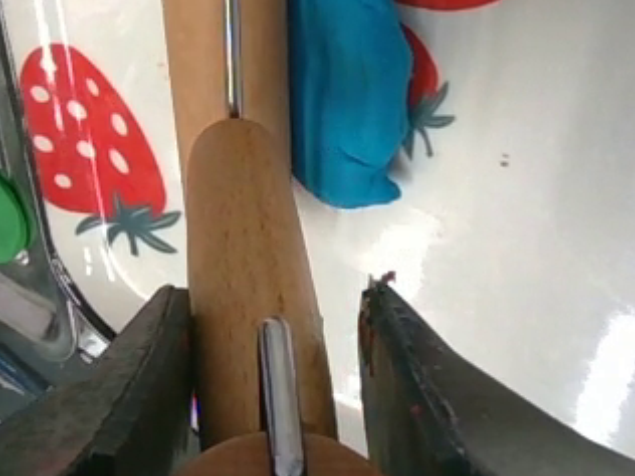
> what's the real distance pixel (1, 11) to pixel (71, 332)
Measure in inches.
approximately 6.1 inches
> In this image, which is closer: pixel (613, 221) or pixel (11, 101)?
pixel (613, 221)
> how much further is pixel (1, 11) than pixel (248, 199) from the cam
Measure in inches.
approximately 5.5 inches
> Depth comparison between pixel (65, 1) and pixel (71, 332): which is farther?
pixel (71, 332)
> What's the z-distance of pixel (214, 246) from the camera in inches?
approximately 6.3 inches
> How far is pixel (65, 1) to pixel (11, 101) in inches?
approximately 2.7 inches
